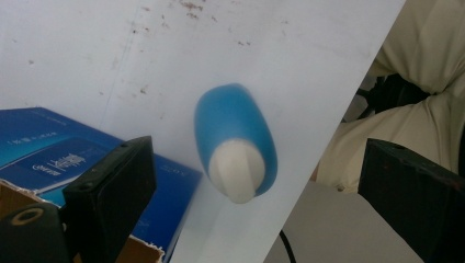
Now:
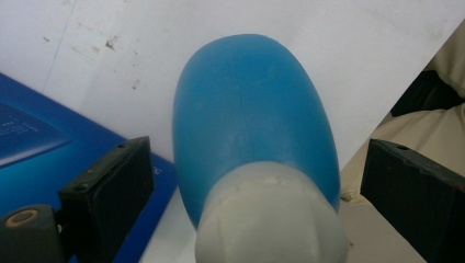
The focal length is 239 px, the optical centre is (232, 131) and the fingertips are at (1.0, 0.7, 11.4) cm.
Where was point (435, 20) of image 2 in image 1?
[363, 45]
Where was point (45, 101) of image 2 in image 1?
[102, 134]
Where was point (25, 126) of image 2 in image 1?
[99, 150]
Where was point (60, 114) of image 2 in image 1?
[114, 141]
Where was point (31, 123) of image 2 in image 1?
[100, 148]
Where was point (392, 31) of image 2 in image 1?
[334, 55]
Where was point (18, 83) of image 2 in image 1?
[83, 125]
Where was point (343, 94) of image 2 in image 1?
[308, 102]
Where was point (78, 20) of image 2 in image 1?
[122, 78]
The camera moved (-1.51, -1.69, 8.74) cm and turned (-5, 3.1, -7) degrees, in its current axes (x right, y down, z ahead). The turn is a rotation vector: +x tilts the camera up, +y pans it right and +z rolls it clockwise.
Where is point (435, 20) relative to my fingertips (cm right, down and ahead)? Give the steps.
Match in image 1: (363, 45)
Lens distortion: small
With the camera's turn undone = (363, 45) rotated by (5, -3.1, 7) degrees = (361, 40)
Shift in x = 361 - 435 = -74 px
Pixels from centre = 361 - 232 = 129 px
Depth = (focal length * move right - pixels from centre * move ahead) / shift = (239 * (-1.51) - 129 * 8.74) / (-74) = (-360.89 - 1127.46) / (-74) = -1488.35 / (-74) = 20.1 cm
Right of the camera: about 17.3 cm
Down from the camera: about -9.5 cm
Offset = (right, down, depth) - fingertips = (17.3, -9.5, 20.1) - (1.0, 0.7, 11.4) = (16.3, -10.2, 8.7) cm
Between the fingers? no
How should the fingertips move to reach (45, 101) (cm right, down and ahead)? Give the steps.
Match in image 1: (102, 134)
Lens distortion: small
With the camera's turn undone = (102, 134) rotated by (5, -3.1, 7) degrees = (86, 96)
Shift in x = 86 - 45 = 41 px
Pixels from centre = 86 - 232 = -146 px
Depth = (focal length * move right - pixels from centre * move ahead) / shift = (239 * (-1.51) - (-146) * 8.74) / 41 = (-360.89 - (-1276.04)) / 41 = 915.15 / 41 = 22.3 cm
Right of the camera: about -17.7 cm
Down from the camera: about -2.9 cm
Offset = (right, down, depth) - fingertips = (-17.7, -2.9, 22.3) - (1.0, 0.7, 11.4) = (-18.7, -3.6, 10.9) cm
Between the fingers? no
